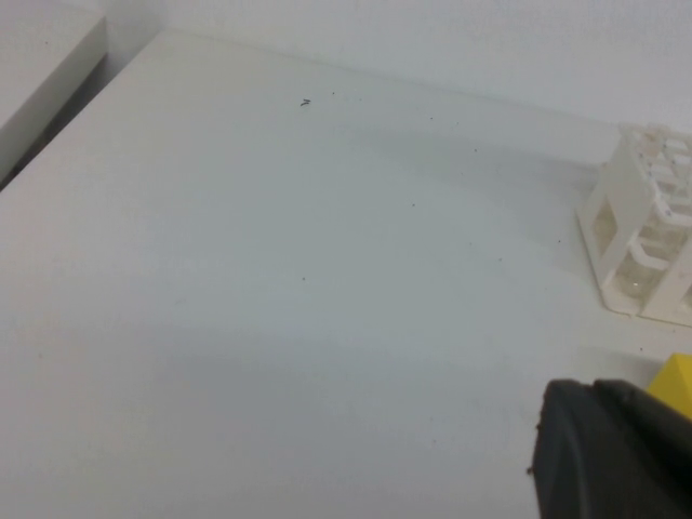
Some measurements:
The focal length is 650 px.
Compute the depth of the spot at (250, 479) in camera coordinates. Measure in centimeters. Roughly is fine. 27 cm.
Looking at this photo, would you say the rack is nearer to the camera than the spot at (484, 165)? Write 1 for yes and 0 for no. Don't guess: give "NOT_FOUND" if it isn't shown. 1
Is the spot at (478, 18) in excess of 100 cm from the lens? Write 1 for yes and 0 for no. 0
